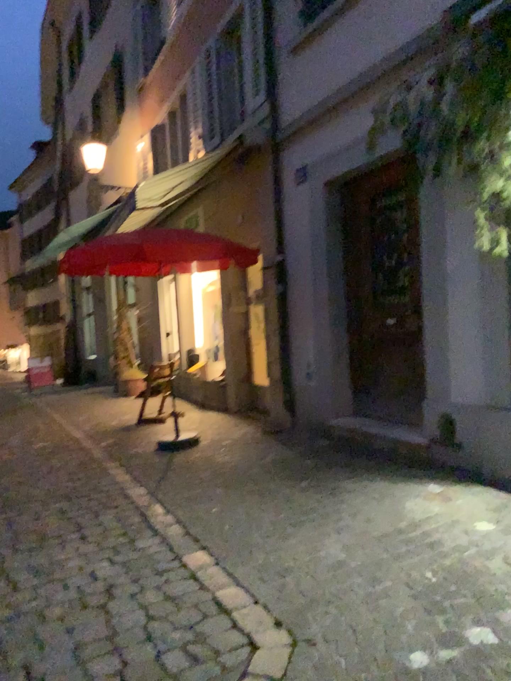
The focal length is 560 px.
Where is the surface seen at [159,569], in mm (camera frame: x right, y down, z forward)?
(-483, 1205, 2881)

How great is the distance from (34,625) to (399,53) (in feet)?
14.2

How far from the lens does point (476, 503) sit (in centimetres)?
328

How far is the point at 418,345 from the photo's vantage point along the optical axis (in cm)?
459

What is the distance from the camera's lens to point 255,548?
3.02m

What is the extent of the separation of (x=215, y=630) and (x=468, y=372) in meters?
2.41

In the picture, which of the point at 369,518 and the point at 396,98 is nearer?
the point at 369,518

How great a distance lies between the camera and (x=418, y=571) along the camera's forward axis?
259 cm

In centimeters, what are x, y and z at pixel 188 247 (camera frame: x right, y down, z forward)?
(-56, -74, 486)

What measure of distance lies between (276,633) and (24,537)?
1879mm

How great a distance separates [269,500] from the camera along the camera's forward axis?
3.69m

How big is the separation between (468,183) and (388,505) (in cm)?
212

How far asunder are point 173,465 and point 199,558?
178 cm

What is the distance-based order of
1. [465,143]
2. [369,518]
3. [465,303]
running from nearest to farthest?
[369,518]
[465,143]
[465,303]

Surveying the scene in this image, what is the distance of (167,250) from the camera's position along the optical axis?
486 centimetres

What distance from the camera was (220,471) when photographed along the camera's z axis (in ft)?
14.5

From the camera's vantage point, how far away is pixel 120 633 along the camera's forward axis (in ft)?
7.58

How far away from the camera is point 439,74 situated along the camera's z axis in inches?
137

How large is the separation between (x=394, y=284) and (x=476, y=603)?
291cm

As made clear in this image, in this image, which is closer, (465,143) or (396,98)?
(465,143)

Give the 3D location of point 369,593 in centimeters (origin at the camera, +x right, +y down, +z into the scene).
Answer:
(50, 113, 246)

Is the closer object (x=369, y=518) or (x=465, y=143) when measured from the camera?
(x=369, y=518)

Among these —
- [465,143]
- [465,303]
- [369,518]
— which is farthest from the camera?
[465,303]
